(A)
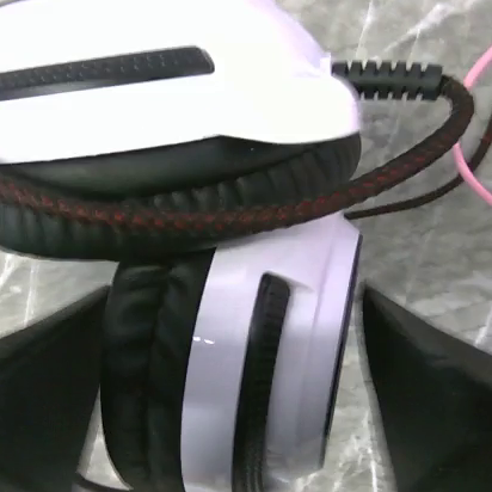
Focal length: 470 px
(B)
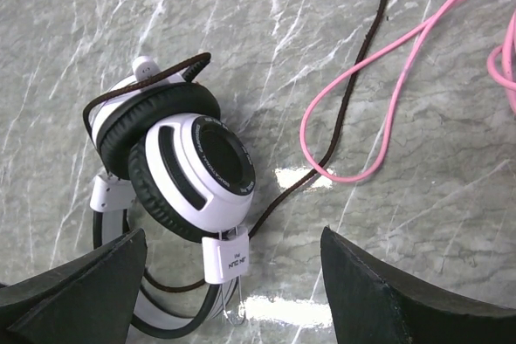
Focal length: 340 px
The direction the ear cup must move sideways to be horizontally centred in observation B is right.
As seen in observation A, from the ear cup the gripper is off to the right.
